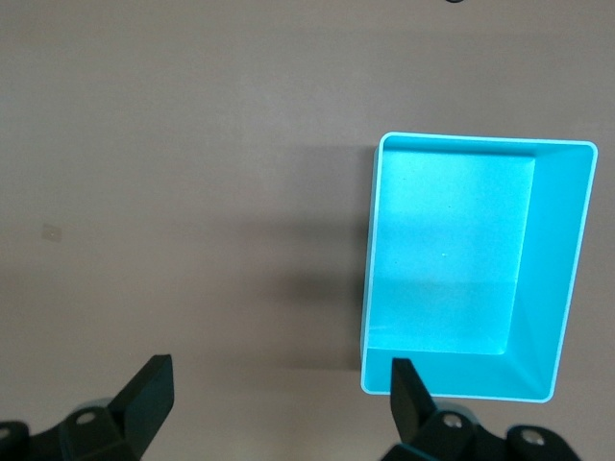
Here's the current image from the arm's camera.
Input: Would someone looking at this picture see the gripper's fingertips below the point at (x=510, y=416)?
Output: no
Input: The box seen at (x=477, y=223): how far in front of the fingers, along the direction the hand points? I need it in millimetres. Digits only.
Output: 366
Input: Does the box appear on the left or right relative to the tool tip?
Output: right
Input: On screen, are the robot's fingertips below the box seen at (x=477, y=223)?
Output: yes
